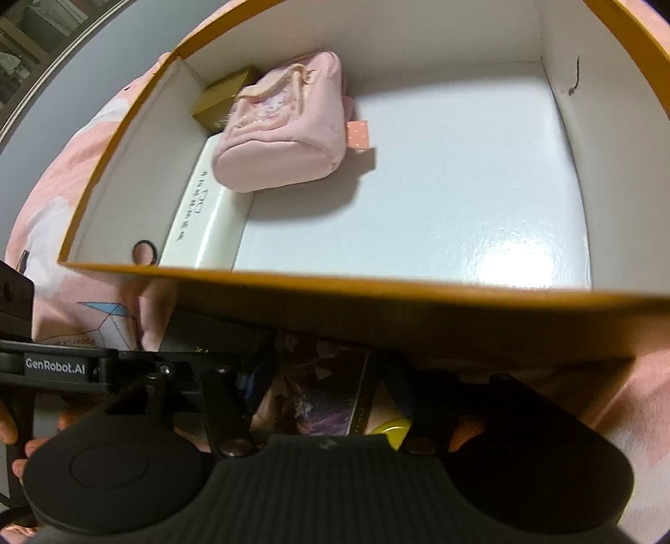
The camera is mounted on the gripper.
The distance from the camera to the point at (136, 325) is 22.4 cm.
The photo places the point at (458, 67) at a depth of 17.6 cm.
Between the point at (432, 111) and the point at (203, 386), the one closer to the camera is the point at (203, 386).
